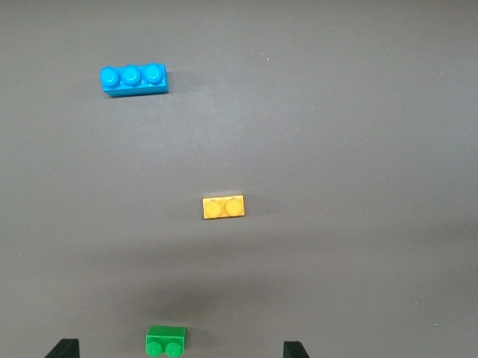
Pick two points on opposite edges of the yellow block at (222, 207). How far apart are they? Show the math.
Actual size ≈ 6.1 cm
Endpoints: (203, 209), (243, 205)
Size in pixels = √((243 - 203)² + (209 - 205)²) = 40 px
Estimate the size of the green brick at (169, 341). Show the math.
Actual size ≈ 6.2 cm
Endpoints: (146, 340), (184, 342)
Size in pixels = √((184 - 146)² + (342 - 340)²) = 38 px
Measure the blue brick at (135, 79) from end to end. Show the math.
Actual size ≈ 9.3 cm
Endpoints: (101, 82), (165, 77)
Size in pixels = √((165 - 101)² + (82 - 77)²) = 64 px
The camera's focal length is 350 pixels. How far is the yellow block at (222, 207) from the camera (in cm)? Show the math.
Depth = focal length × actual size / size in pixels = 350 × 6.1 / 40 = 53.4 cm
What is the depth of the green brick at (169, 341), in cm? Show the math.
Depth = focal length × actual size / size in pixels = 350 × 6.2 / 38 = 57.1 cm
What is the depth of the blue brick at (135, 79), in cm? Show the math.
Depth = focal length × actual size / size in pixels = 350 × 9.3 / 64 = 50.9 cm
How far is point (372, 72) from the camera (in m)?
0.538
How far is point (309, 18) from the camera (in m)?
0.527
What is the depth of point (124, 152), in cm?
55.5
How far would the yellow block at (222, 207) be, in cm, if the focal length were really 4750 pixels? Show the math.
Depth = focal length × actual size / size in pixels = 4750 × 6.1 / 40 = 724.4 cm
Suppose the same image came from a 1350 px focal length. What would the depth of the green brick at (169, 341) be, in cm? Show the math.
Depth = focal length × actual size / size in pixels = 1350 × 6.2 / 38 = 220.3 cm
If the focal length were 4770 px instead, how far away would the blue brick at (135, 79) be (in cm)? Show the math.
Depth = focal length × actual size / size in pixels = 4770 × 9.3 / 64 = 693.1 cm
